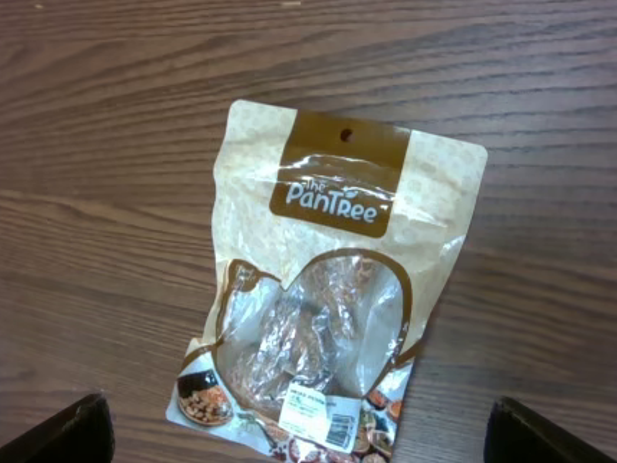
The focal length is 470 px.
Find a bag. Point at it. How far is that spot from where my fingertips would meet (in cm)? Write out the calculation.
Where the fingertips would meet: pixel (295, 422), depth ≈ 9.5 cm
Bag: pixel (347, 200), depth ≈ 27.1 cm
Ahead = object depth − fingertip depth = 27.1 − 9.5 = 17.6 cm
Right of the fingertips ≈ 3.0 cm
Down from the fingertips ≈ -6.4 cm
Distance = √(ahead² + right² + down²) = √(17.6² + 3.0² + (-6.4)²) = 19.0 cm
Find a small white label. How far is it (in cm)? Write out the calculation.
Pixel: (318, 417)
Opposite edges: (282, 408), (357, 427)
Size in the image = √((357 − 282)² + (427 − 408)²) = 77 px
Physical size ≈ 4.9 cm
Distance = focal length × physical size / size in the image = 470 × 4.9 / 77 = 29.9 cm
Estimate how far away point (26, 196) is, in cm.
40.1
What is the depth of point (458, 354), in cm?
28.3
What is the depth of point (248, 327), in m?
0.313
